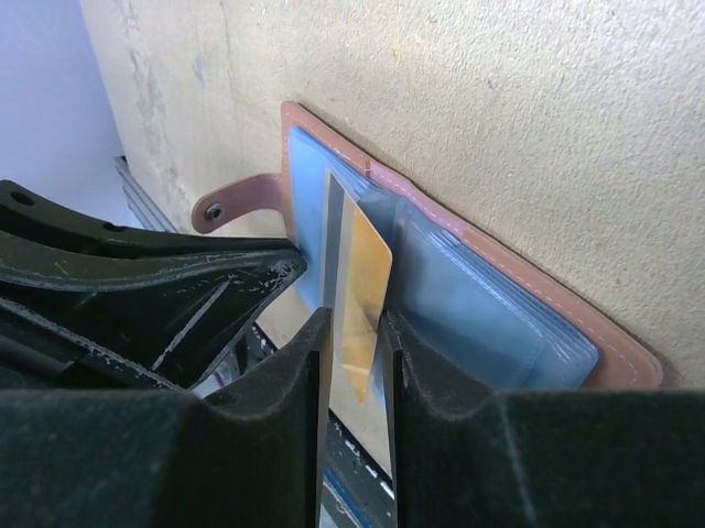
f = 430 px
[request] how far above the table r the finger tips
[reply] Around 23 mm
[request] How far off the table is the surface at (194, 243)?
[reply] Around 51 mm
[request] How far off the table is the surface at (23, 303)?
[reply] Around 113 mm
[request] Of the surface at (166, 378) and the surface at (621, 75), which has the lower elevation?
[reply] The surface at (621, 75)
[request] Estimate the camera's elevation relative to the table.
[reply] Around 94 mm
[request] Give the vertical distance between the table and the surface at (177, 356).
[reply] Around 73 mm
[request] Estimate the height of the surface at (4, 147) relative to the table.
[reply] Around 119 mm
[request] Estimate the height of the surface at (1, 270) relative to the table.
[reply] Around 114 mm
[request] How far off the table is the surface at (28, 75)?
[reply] Around 68 mm
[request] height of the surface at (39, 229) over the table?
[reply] Around 101 mm
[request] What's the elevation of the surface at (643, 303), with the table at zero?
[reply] Around 0 mm
